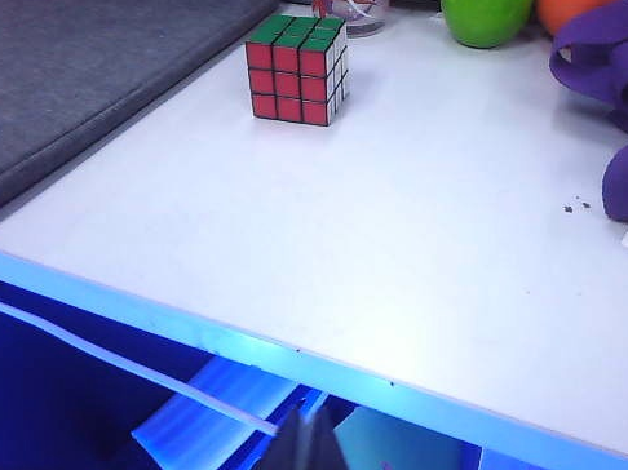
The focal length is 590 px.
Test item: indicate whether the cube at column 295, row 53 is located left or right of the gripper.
left
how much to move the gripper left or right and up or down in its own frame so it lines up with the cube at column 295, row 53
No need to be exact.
left by 4cm, down by 5cm
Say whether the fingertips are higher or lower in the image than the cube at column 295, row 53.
lower
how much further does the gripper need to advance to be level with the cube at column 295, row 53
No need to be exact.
32cm
